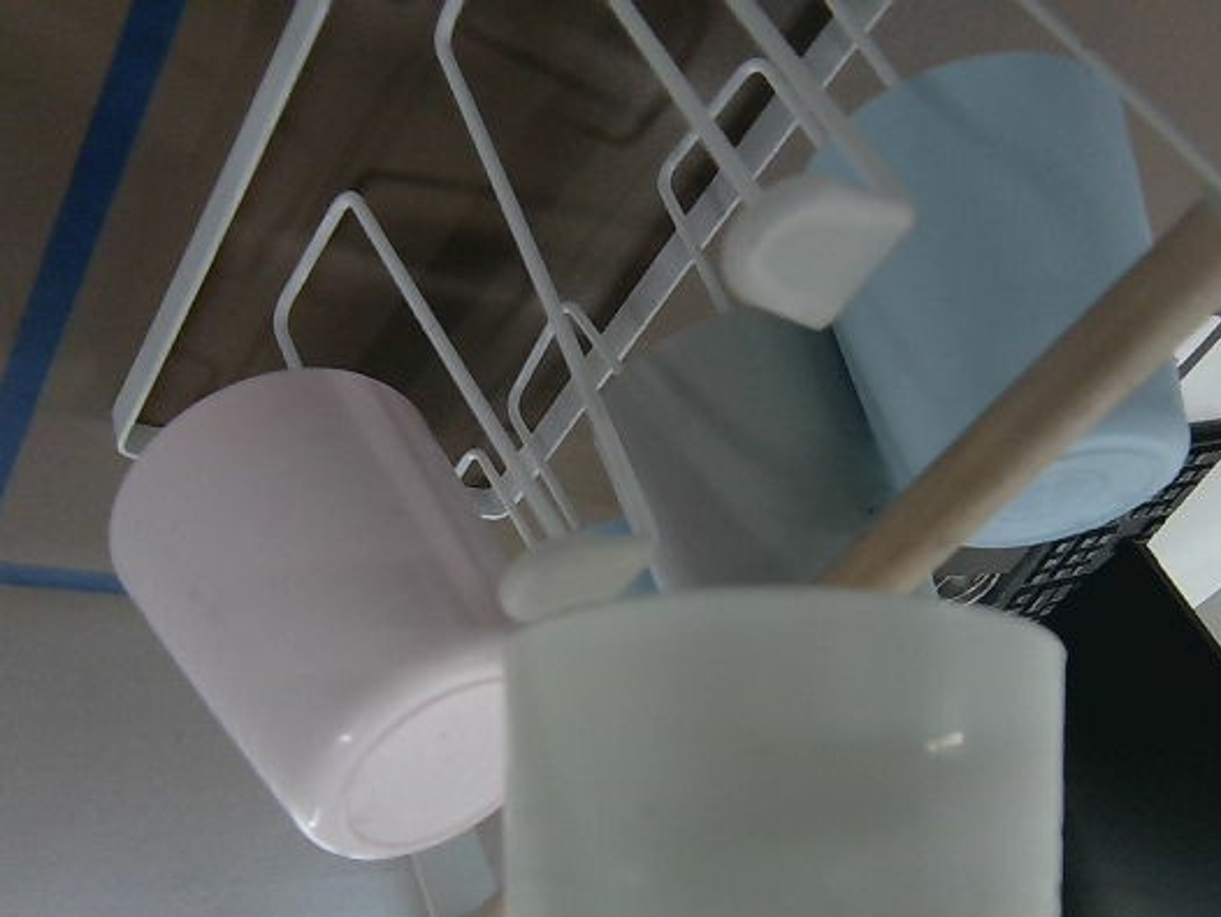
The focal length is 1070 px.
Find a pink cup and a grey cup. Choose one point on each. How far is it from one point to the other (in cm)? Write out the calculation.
Pink cup: at (309, 616), depth ≈ 19.1 cm
Grey cup: at (727, 453), depth ≈ 23.7 cm
Offset across the image ≈ 8.4 cm
Depth offset = 23.7 − 19.1 = 4.6 cm
Total distance = √(offset across the image² + depth offset²) = √(8.4² + 4.6²) = 9.6 cm
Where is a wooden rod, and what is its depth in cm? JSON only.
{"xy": [1087, 349], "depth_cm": 15.8}
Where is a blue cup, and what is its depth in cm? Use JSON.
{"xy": [1017, 302], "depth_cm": 20.2}
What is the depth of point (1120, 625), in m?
0.58
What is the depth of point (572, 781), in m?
0.11
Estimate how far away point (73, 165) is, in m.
0.25
